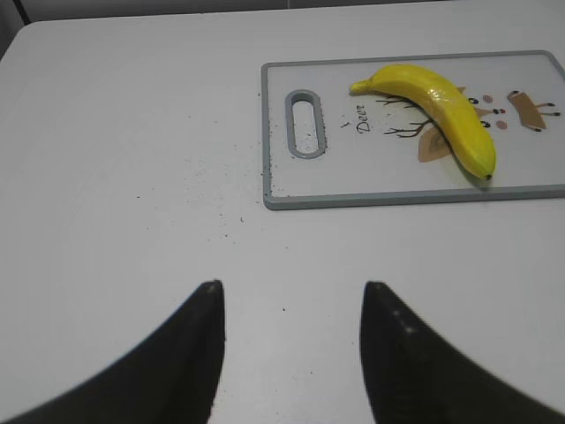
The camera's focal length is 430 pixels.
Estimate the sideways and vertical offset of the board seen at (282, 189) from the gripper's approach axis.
Move the gripper 0.6 centimeters left and 6.6 centimeters down.

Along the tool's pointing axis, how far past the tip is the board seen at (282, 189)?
Around 29.7 centimeters forward.

